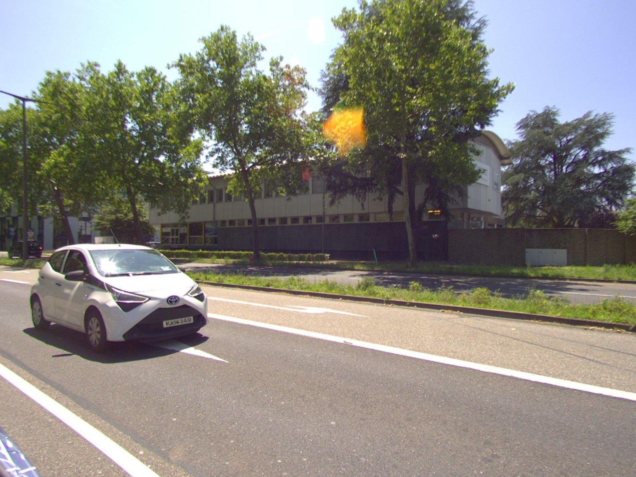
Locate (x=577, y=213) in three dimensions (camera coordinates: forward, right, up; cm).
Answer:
(4427, 2843, 269)

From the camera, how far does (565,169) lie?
5115 centimetres

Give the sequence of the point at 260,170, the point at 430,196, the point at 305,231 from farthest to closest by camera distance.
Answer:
the point at 305,231 > the point at 260,170 > the point at 430,196

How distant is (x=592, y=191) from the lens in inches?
1779

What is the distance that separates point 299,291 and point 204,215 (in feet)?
118

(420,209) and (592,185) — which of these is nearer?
(420,209)

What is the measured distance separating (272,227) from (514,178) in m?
29.3

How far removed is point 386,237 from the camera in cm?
3160

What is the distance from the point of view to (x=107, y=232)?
54.4 m

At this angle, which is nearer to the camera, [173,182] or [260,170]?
[260,170]

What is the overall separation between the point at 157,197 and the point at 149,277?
27.5m

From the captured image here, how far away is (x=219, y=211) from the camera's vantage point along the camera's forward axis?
4330cm

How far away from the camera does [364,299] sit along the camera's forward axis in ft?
32.1

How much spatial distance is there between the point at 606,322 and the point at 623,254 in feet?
73.9

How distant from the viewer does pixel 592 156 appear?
46.2m

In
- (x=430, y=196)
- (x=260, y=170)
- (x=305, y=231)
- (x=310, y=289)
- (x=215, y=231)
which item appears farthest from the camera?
(x=215, y=231)

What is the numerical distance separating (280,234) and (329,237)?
19.3 feet

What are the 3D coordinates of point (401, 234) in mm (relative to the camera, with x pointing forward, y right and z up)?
(30890, 6418, 291)

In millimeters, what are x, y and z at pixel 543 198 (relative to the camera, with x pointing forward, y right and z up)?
(45972, 25699, 4464)

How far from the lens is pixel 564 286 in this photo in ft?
42.3

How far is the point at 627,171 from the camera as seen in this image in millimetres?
47297

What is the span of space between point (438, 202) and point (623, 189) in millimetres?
34355
